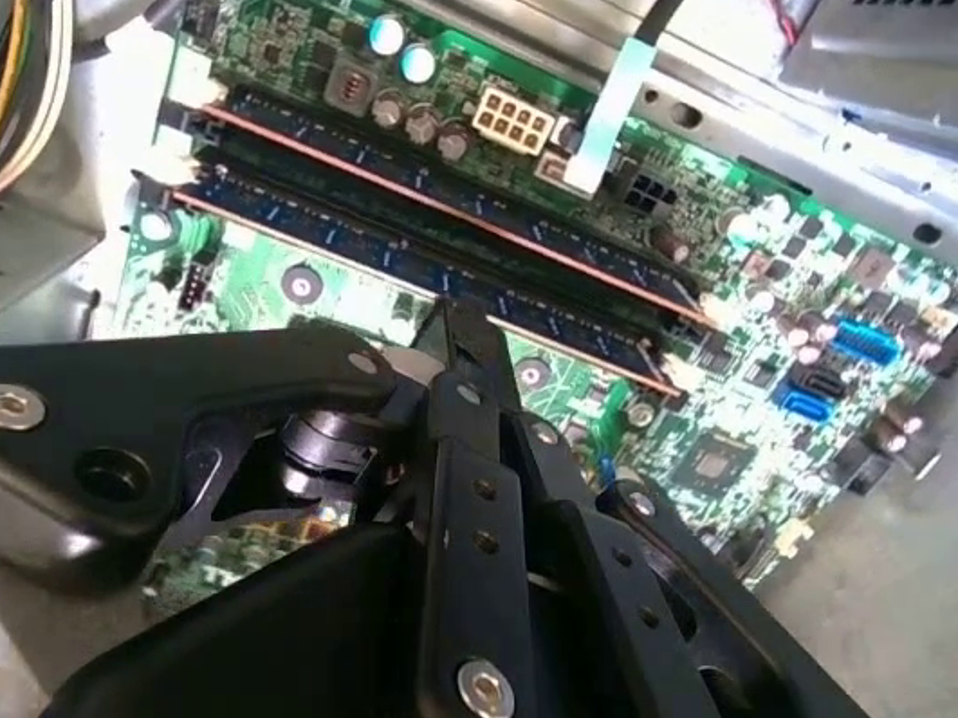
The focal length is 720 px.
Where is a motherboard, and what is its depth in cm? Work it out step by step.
Location: (724, 340)
Edge pixels: (160, 124), (924, 425)
Size in pixels = sqrt((924 - 160)**2 + (425 - 124)**2) = 821 px
True size ~ 23.9 cm
Distance = focal length * true size / size in pixels = 720 * 23.9 / 821 = 21.0 cm
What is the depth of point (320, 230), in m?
0.18
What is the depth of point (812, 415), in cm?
22.2
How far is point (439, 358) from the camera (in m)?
0.14
